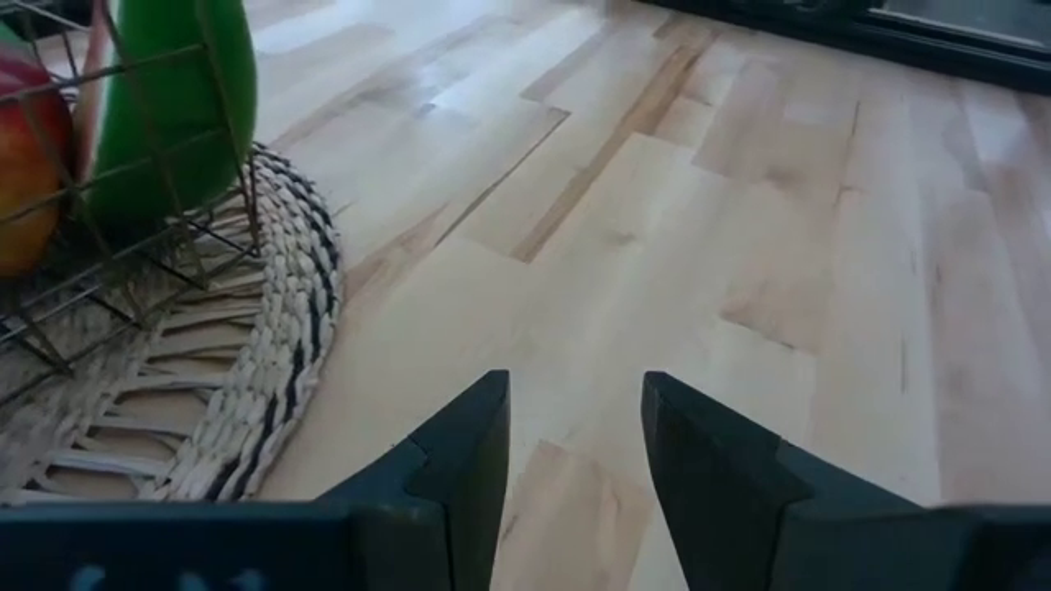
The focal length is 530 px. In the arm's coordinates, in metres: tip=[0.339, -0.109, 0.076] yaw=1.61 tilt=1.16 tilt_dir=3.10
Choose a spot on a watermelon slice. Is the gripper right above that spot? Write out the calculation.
Watermelon slice: at (166, 99)
Spot straight below the gripper: (523, 537)
Error right in the image: about -0.128 m
Error up in the image: about 0.100 m
Image right, in the arm's axes = (cos(yaw), sin(yaw)) = (cos(1.61), sin(1.61)) = (-0.039, 0.999)
Image up, in the arm's axes = (-sin(yaw), cos(yaw)) = (-0.999, -0.039)
Move = error right * image right + error up * image up = -0.128 * (-0.039, 0.999) + 0.100 * (-0.999, -0.039) = (-0.095, -0.132) m
Goal = tip + move = (0.339, -0.109) + (-0.095, -0.132) = (0.244, -0.241) m
Distance to move = sqrt((-0.095)^2 + (-0.132)^2) = 0.163 m
Lined up (within 0.02 m)? 0.163 >= 0.02, so no
